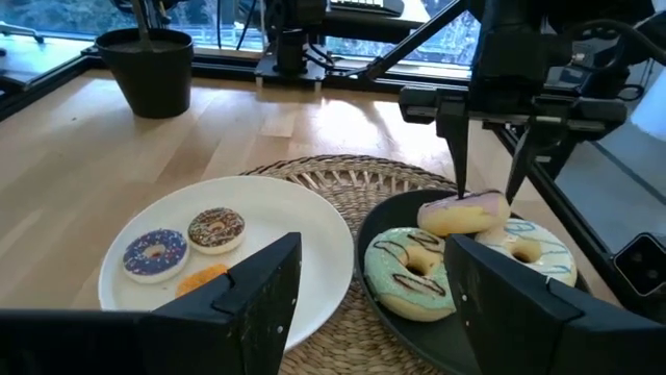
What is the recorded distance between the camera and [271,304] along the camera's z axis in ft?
0.256

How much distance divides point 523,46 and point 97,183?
406 mm

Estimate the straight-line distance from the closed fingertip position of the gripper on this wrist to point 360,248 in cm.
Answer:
16.7

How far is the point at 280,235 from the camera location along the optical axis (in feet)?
0.991

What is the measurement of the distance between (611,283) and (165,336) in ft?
1.263

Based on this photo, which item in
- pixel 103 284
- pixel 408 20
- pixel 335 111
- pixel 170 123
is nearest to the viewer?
pixel 103 284

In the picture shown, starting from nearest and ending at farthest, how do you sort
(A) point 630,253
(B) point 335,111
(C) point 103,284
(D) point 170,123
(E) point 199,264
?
1. (C) point 103,284
2. (E) point 199,264
3. (A) point 630,253
4. (D) point 170,123
5. (B) point 335,111

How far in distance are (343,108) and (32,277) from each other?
16.93 inches

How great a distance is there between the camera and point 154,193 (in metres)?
0.344

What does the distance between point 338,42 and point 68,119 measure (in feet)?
2.041

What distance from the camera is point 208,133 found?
445 mm

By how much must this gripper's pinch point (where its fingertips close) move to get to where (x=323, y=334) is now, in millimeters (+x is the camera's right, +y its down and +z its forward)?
(-19, 81, 126)

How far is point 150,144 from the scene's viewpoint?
0.414 metres

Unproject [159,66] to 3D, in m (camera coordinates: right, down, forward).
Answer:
(-0.218, -0.155, 0.414)

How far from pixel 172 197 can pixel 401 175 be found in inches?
9.52

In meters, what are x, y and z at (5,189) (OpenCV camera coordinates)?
(-0.323, -0.002, 0.326)

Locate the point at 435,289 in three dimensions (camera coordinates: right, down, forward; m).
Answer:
(0.070, 0.069, 0.237)

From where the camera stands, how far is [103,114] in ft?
1.508

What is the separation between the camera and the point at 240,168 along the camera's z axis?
1.290ft

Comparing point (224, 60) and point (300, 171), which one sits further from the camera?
point (224, 60)

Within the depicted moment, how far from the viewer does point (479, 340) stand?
0.261ft

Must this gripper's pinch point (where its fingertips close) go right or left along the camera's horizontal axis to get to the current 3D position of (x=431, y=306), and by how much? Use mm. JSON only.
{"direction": "right", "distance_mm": 55}

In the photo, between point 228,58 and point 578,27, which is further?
point 228,58

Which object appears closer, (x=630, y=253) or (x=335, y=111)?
(x=630, y=253)

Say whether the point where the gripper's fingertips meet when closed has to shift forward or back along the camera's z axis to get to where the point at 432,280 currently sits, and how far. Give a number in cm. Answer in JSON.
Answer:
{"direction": "forward", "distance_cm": 13.2}

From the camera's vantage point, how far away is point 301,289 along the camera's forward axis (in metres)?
0.254

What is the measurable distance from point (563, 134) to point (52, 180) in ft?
1.582
